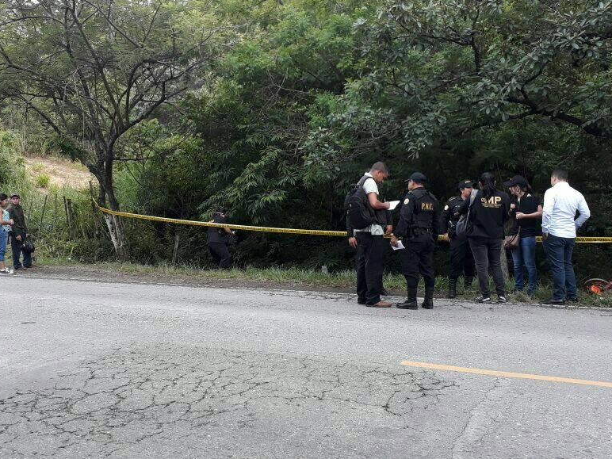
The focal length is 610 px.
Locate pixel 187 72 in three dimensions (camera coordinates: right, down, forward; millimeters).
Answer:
(-2789, -3692, 14178)

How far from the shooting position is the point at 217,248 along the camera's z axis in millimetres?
14039

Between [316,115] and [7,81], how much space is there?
7.32 m

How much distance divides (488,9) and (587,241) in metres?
4.45

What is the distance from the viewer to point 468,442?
3995 mm

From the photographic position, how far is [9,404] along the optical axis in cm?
474

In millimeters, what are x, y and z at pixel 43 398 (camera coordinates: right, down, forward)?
(-2146, 1380, 4859)

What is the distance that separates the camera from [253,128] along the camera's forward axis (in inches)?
580

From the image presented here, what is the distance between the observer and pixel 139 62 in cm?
1381

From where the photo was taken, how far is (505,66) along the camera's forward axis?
33.2 feet

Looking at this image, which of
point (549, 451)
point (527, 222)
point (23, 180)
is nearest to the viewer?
point (549, 451)

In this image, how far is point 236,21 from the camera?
18.4 metres

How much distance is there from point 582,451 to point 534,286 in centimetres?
648

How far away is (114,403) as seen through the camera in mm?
4708

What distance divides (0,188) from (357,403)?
2108 centimetres

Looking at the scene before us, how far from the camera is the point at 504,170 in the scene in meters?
13.4

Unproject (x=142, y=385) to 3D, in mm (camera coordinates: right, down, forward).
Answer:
(-1390, 1326, 5098)

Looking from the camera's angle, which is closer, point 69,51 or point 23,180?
point 69,51

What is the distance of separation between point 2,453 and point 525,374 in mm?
4167

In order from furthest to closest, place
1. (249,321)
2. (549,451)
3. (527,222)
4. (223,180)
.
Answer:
1. (223,180)
2. (527,222)
3. (249,321)
4. (549,451)

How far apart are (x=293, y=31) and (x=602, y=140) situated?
6.97 meters

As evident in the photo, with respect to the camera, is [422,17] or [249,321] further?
[422,17]

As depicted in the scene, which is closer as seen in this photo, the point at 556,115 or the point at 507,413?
the point at 507,413
